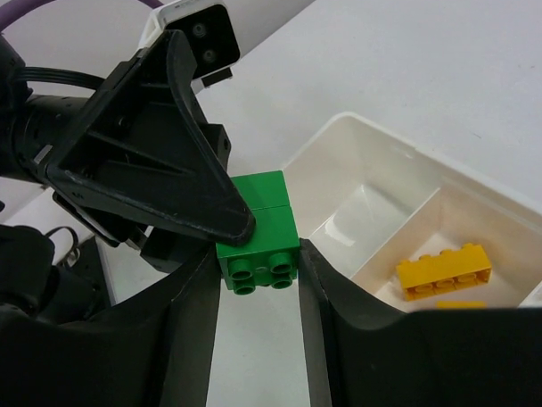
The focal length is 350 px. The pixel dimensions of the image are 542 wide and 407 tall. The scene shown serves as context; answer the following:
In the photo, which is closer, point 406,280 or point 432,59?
point 406,280

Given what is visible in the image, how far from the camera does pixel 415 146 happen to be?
0.26 meters

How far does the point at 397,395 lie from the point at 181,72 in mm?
171

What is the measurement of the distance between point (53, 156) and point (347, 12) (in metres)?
0.53

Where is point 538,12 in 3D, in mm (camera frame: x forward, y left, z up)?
(392, -302, 214)

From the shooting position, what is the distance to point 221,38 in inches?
9.02

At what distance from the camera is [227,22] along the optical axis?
0.22 meters

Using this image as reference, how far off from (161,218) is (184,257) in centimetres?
4.8

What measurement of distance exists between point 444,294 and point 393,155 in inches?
4.67

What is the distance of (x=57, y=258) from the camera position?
50.4 cm

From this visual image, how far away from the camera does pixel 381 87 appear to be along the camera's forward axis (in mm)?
430

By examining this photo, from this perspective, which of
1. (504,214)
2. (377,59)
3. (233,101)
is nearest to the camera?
(504,214)

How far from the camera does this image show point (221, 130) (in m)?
0.23

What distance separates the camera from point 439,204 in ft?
0.90

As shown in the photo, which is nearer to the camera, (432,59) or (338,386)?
(338,386)

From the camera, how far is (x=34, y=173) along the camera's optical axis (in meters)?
0.20

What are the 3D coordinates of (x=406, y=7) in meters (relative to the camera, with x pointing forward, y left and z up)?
(0.491, -0.191, 0.276)

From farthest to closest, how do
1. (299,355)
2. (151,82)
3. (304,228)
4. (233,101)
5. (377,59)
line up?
(233,101) > (377,59) > (304,228) > (299,355) > (151,82)

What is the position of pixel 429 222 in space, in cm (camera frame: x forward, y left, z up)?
(28.1, -12.7, -1.5)

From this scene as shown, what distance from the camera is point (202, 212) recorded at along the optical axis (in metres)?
0.13

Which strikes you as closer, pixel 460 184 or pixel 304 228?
pixel 460 184

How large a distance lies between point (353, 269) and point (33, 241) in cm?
32.1

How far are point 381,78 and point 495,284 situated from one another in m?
0.28
